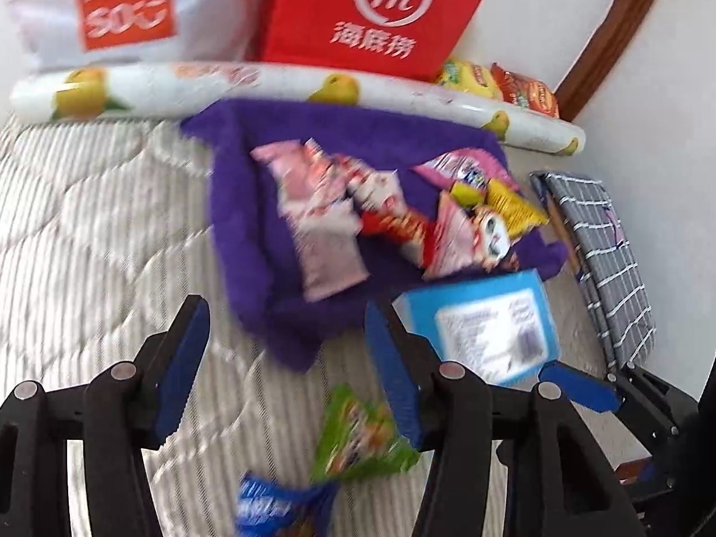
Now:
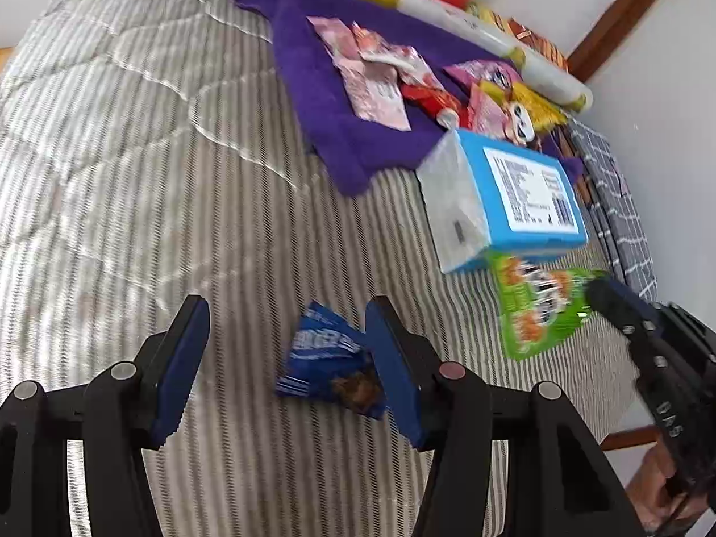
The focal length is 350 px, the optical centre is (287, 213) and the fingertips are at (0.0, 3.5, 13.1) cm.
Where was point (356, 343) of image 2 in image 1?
[290, 502]
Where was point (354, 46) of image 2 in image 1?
[305, 177]
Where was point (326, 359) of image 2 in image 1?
[263, 523]
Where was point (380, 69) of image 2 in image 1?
[332, 209]
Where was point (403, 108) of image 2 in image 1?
[358, 253]
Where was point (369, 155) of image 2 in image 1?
[311, 332]
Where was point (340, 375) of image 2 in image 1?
[281, 527]
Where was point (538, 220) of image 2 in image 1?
[495, 373]
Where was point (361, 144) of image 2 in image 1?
[301, 328]
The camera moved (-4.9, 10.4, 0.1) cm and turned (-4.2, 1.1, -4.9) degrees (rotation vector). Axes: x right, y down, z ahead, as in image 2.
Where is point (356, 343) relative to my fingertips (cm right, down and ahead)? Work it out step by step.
Same point in image 1: (290, 502)
Lens distortion: too large to triangulate
Depth ~ 16.9 cm
Right of the camera ~ 3.6 cm
Down from the camera ~ 6.7 cm
From the fingertips = (right, down, depth) - fingertips = (3.6, 6.7, 16.9) - (0.0, 3.5, 13.1) = (3.6, 3.2, 3.8) cm
Between the fingers? no
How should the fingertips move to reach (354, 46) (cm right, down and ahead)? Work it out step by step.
Same point in image 1: (305, 177)
Lens distortion: too large to triangulate
Depth ~ 27.8 cm
Right of the camera ~ 5.9 cm
Down from the camera ~ -14.7 cm
From the fingertips = (right, down, depth) - fingertips = (5.9, -14.7, 27.8) - (0.0, 3.5, 13.1) = (5.9, -18.2, 14.7) cm
Between the fingers? no
